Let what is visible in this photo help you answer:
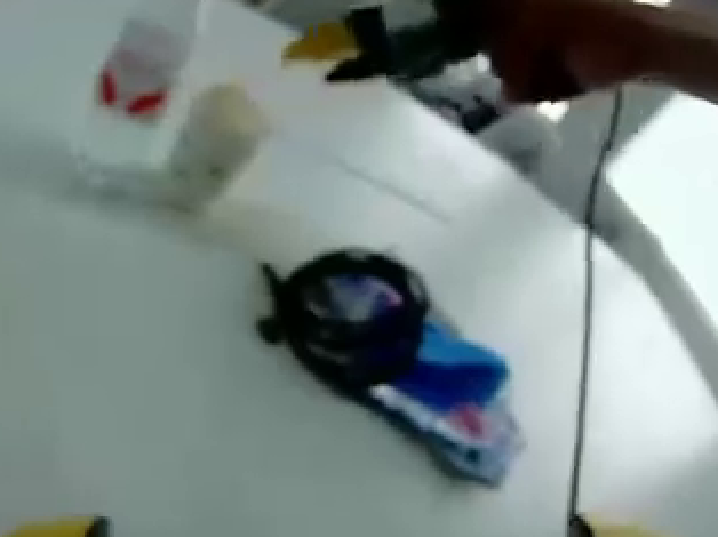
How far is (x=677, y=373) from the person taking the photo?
119.4 cm

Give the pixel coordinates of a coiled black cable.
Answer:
[350, 311]

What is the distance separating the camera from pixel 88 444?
18.6cm

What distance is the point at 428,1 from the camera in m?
0.26

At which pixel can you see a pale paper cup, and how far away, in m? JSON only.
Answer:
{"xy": [216, 138], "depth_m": 0.303}

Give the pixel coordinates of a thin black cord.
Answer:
(584, 380)

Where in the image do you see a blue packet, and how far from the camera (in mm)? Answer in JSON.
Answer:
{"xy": [460, 398], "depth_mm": 346}

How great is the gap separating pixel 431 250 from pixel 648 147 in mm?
2722

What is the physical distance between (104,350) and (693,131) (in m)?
3.12

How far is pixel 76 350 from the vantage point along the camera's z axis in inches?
8.43

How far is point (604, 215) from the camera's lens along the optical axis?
265.3 centimetres

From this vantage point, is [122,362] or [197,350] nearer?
[122,362]

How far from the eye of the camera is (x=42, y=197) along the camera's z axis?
0.865 feet

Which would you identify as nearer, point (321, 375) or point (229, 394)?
point (229, 394)

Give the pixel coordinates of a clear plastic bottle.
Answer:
(147, 65)

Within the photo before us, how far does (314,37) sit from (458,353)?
0.24 m

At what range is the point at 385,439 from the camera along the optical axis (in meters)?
0.31

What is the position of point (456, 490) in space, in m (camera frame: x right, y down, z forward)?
(0.071, 0.156, 0.316)

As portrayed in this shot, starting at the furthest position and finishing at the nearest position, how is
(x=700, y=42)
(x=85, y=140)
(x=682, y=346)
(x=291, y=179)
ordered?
(x=682, y=346) > (x=291, y=179) > (x=85, y=140) > (x=700, y=42)

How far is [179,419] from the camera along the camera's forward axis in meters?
0.23

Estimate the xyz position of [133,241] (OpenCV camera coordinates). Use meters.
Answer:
(-0.145, -0.020, 0.291)

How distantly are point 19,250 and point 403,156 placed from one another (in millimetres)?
629
